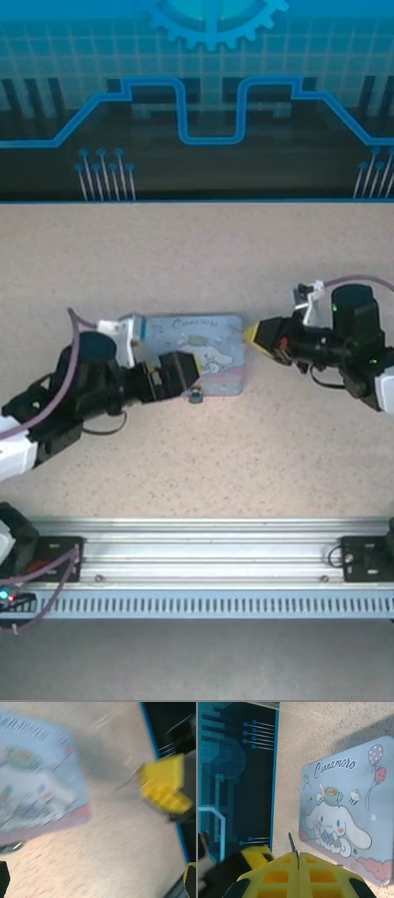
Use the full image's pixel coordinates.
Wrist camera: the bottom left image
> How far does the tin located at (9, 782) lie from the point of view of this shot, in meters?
around 0.163 m
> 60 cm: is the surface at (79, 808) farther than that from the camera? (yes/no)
no
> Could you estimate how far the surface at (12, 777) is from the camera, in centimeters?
around 16.6 cm
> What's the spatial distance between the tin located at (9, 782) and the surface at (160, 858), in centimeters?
around 45.8 cm
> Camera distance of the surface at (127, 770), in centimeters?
around 49.9 cm
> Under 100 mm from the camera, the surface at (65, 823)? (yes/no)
no
